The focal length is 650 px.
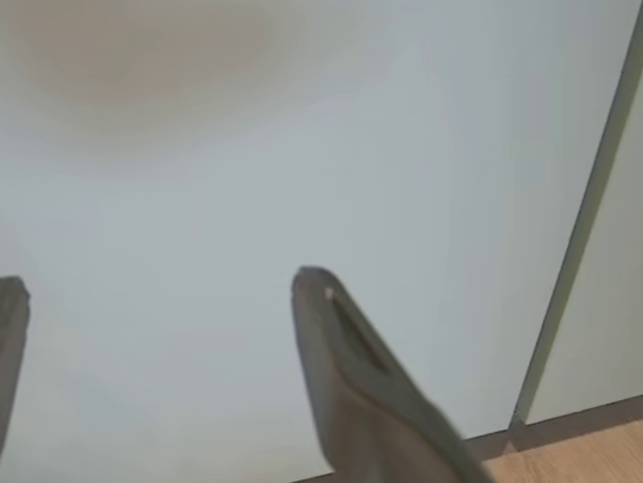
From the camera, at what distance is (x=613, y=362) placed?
493 mm

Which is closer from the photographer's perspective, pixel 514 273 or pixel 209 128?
pixel 209 128

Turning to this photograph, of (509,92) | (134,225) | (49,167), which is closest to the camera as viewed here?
(49,167)

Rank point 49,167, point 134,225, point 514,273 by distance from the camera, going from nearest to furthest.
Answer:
point 49,167, point 134,225, point 514,273

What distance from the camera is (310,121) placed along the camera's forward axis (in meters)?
0.269

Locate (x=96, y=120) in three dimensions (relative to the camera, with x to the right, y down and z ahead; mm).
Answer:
(-84, -46, 230)

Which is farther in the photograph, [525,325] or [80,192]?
[525,325]

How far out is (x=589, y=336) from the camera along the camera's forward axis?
0.459 m

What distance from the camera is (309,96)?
261 millimetres

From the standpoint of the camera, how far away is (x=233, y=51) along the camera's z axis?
23.5cm

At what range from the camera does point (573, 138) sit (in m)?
0.334

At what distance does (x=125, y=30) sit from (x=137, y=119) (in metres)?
0.036

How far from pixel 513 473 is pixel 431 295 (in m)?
0.282

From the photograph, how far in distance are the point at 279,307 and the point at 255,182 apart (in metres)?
0.084

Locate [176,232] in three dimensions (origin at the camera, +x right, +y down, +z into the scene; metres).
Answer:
(-0.063, -0.004, 0.280)

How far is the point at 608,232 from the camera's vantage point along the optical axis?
392mm

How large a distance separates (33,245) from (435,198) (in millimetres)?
188

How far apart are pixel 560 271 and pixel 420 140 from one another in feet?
0.492

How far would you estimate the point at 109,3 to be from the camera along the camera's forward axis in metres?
0.205

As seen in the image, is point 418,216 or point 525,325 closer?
point 418,216

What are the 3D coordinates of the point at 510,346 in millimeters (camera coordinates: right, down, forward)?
(112, 64, 436)

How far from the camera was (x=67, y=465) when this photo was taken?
365 millimetres

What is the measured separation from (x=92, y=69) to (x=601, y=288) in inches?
13.06
